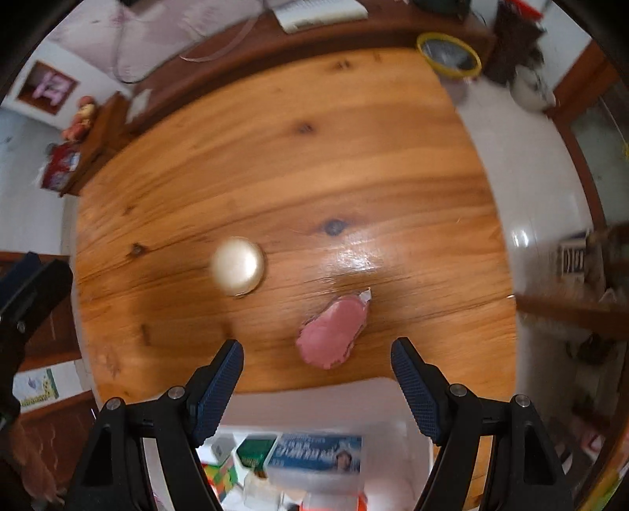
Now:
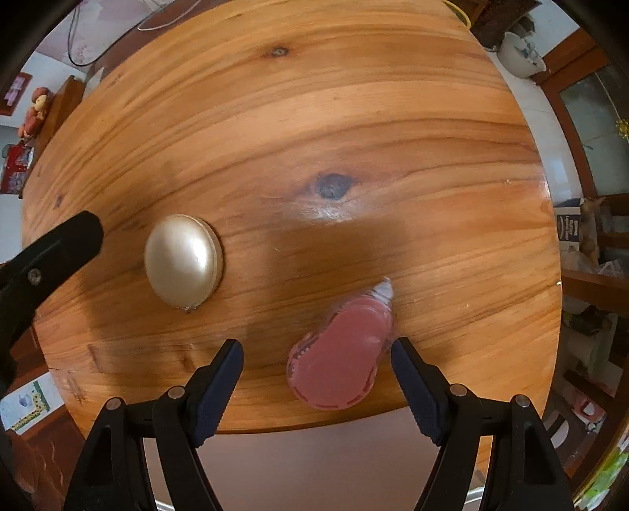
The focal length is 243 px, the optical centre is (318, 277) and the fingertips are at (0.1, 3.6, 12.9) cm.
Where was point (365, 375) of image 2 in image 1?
[345, 346]
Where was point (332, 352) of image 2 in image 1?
[324, 327]
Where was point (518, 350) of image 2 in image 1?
[471, 347]
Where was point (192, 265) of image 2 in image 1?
[245, 268]
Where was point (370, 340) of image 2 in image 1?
[350, 323]
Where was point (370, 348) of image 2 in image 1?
[350, 329]
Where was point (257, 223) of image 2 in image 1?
[287, 247]
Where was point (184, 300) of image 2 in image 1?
[237, 290]
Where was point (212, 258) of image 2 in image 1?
[258, 265]
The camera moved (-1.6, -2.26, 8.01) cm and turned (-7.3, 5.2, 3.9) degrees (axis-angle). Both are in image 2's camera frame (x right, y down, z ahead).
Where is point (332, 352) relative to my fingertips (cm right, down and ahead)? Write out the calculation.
In image 1: (324, 327)
Lens distortion: small
With the camera's turn undone = (324, 327) rotated by (7.3, -5.2, -3.9) degrees = (304, 296)
Parallax in y = 296 - 352 = -56 px
Pixels from centre = 296 - 277 = 19 px
Depth = (focal length * move down - pixels from centre * move ahead) / parallax = (243 * (-2.26) - 19 * 8.01) / (-56) = (-549.18 - 152.19) / (-56) = -701.37 / (-56) = 12.5 cm
Right of the camera = (x - centre x) * depth / focal length = (332 - 318) * 12.5 / 243 = 0.7 cm
Down from the camera = (y - centre y) * depth / focal length = (352 - 277) * 12.5 / 243 = 3.9 cm
From the fingertips = (right, down, depth) - fingertips = (0.7, 3.9, 12.5) - (0.1, 3.6, 12.9) = (0.6, 0.3, -0.4) cm
Between the fingers? yes
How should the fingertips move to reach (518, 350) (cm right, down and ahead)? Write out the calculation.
In image 1: (471, 347)
Lens distortion: too large to triangulate
Depth by eye: about 12.5 cm
Right of the camera: about 14.5 cm
Down from the camera: about 5.3 cm
From the fingertips = (right, down, depth) - fingertips = (14.5, 5.3, 12.5) - (0.1, 3.6, 12.9) = (14.4, 1.7, -0.4) cm
Between the fingers? no
